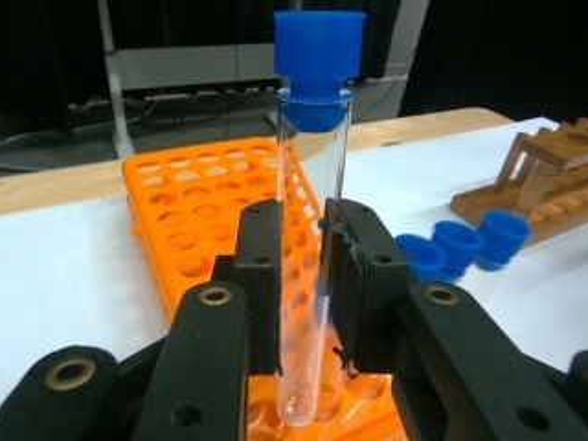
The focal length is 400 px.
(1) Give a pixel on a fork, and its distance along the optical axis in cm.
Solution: not found
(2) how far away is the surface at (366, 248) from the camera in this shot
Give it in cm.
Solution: about 7.7 centimeters
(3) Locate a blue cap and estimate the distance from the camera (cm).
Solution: (318, 43), 6.0 centimeters
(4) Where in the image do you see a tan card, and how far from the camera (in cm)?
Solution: not in the image
